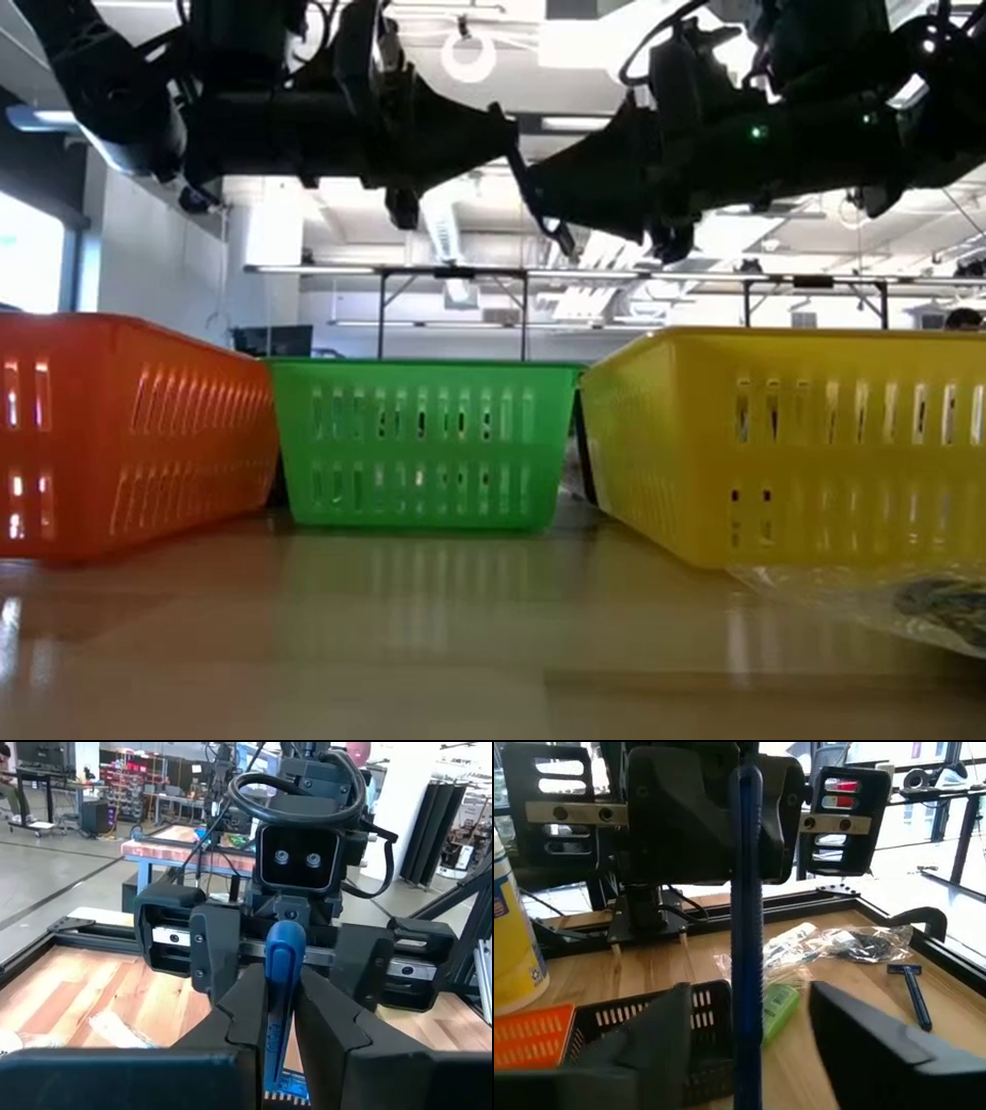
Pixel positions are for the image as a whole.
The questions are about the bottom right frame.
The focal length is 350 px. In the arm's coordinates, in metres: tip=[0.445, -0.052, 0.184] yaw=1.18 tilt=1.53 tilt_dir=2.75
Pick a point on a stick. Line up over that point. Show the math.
Stick: at (747, 902)
Going straight down, the gripper lands at: (756, 992)
Gap right in the image: about 0.000 m
Gap up in the image: about 0.001 m
Image right, in the arm's axes = (cos(yaw), sin(yaw)) = (cos(1.18), sin(1.18)) = (0.381, 0.925)
Image up, in the arm's axes = (-sin(yaw), cos(yaw)) = (-0.925, 0.381)
Move = gap right * image right + gap up * image up = 0.000 * (0.381, 0.925) + 0.001 * (-0.925, 0.381) = (-0.001, 0.000) m
New position = tip + move = (0.445, -0.052) + (-0.001, 0.000) = (0.444, -0.052) m
Length of the move = sqrt((-0.001)^2 + 0.000^2) = 0.001 m
Already lined up (within 0.02 m)? 0.001 < 0.02, so yes
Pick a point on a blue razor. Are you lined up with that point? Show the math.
Blue razor: at (917, 998)
Going straight down, the gripper lands at: (756, 992)
Gap right in the image: about 0.182 m
Gap up in the image: about 0.219 m
Image right, in the arm's axes = (cos(yaw), sin(yaw)) = (cos(1.18), sin(1.18)) = (0.381, 0.925)
Image up, in the arm's axes = (-sin(yaw), cos(yaw)) = (-0.925, 0.381)
Move = gap right * image right + gap up * image up = 0.182 * (0.381, 0.925) + 0.219 * (-0.925, 0.381) = (-0.133, 0.252) m
New position = tip + move = (0.445, -0.052) + (-0.133, 0.252) = (0.312, 0.200) m
Length of the move = sqrt((-0.133)^2 + 0.252^2) = 0.285 m
Lined up (within 0.02 m)? 0.285 >= 0.02, so no
